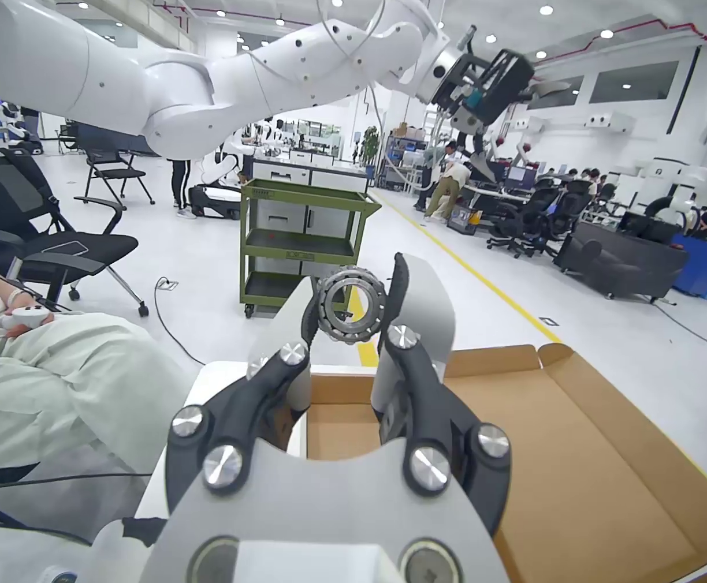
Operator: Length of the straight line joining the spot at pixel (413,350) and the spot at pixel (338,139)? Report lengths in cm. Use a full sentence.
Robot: The straight-line distance between the spot at pixel (413,350) and the spot at pixel (338,139) is 598 centimetres.
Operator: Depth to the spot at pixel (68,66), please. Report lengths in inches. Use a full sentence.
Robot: The camera sees the spot at pixel (68,66) at a depth of 8 inches.
